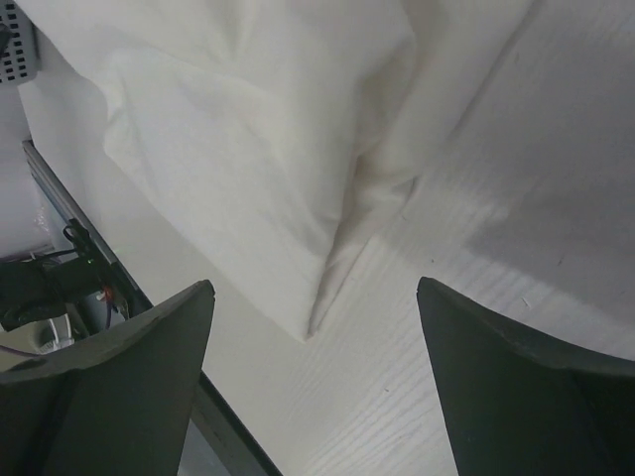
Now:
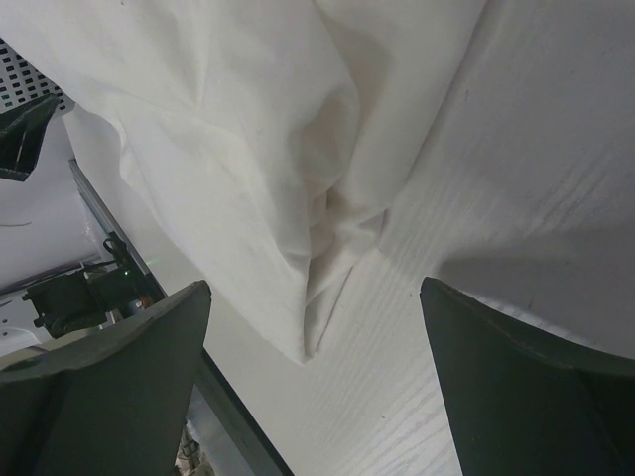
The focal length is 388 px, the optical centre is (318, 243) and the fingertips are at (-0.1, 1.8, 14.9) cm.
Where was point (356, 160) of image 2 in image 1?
[398, 121]
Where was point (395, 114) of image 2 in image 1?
[445, 74]
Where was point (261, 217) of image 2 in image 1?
[290, 181]
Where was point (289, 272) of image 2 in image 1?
[314, 237]
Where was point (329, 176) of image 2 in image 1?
[372, 135]
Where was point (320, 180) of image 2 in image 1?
[364, 140]
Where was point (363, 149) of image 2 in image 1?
[407, 110]
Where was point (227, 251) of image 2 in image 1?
[239, 221]
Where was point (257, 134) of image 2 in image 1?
[317, 85]
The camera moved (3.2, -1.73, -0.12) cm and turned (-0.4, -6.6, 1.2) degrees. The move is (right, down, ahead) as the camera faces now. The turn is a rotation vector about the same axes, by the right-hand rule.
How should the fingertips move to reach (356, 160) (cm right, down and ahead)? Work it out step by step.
Same point in image 1: (398, 121)
Lens distortion: small
Without the rotation = (398, 121) rotated by (0.4, 6.6, -1.2) degrees = (443, 112)
Parallax in x = 443 - 356 = 87 px
Pixels from centre = 443 - 318 = 125 px
Depth = (focal length × move right - pixels from centre × move ahead) / parallax = (388 × 3.2 - 125 × (-0.12)) / 87 = (1241.6 - (-15)) / 87 = 1256.6 / 87 = 14.4 cm
Right of the camera = (x - centre x) × depth / focal length = (356 - 318) × 14.4 / 388 = 1.4 cm
Down from the camera = (y - centre y) × depth / focal length = (160 - 243) × 14.4 / 388 = -3.1 cm
Offset = (right, down, depth) - fingertips = (1.4, -3.1, 14.4) - (-0.1, 1.8, 14.9) = (1.5, -4.9, -0.5) cm
Between the fingers? no
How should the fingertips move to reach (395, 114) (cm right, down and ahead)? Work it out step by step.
Same point in image 1: (445, 74)
Lens distortion: small
Without the rotation = (445, 74) rotated by (0.4, 6.6, -1.2) degrees = (493, 60)
Parallax in x = 493 - 395 = 98 px
Pixels from centre = 493 - 318 = 175 px
Depth = (focal length × move right - pixels from centre × move ahead) / parallax = (388 × 3.2 - 175 × (-0.12)) / 98 = (1241.6 - (-21)) / 98 = 1262.6 / 98 = 12.9 cm
Right of the camera = (x - centre x) × depth / focal length = (395 - 318) × 12.9 / 388 = 2.6 cm
Down from the camera = (y - centre y) × depth / focal length = (114 - 243) × 12.9 / 388 = -4.3 cm
Offset = (right, down, depth) - fingertips = (2.6, -4.3, 12.9) - (-0.1, 1.8, 14.9) = (2.7, -6.1, -2.0) cm
Between the fingers? no
